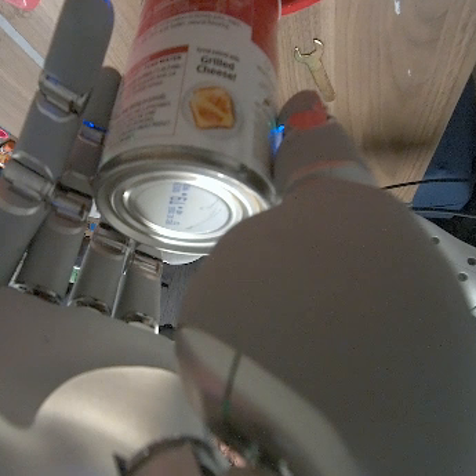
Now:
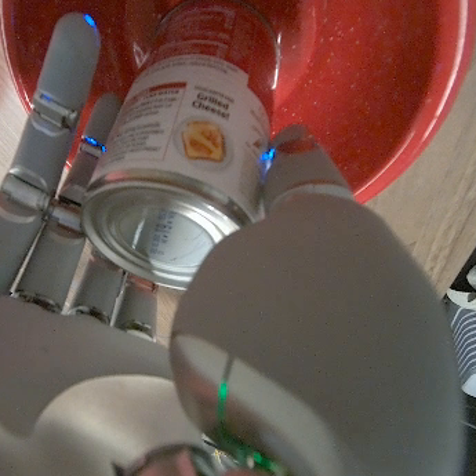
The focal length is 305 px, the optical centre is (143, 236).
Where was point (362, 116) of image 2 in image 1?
out of view
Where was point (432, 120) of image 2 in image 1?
out of view
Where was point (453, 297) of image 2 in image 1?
out of view
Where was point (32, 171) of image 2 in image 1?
moved
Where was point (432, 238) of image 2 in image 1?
[461, 0]
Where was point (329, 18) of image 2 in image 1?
out of view
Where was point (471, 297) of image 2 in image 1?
out of view
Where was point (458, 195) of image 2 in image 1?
out of view
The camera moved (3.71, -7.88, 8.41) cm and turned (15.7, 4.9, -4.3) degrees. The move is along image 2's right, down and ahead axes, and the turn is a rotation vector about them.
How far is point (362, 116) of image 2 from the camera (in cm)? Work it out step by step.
Same point in image 1: out of view, so can't triangulate
Depth by eye ≈ 12.7 cm
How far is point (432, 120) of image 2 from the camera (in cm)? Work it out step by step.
Same point in image 1: out of view, so can't triangulate
Depth by eye ≈ 9.4 cm
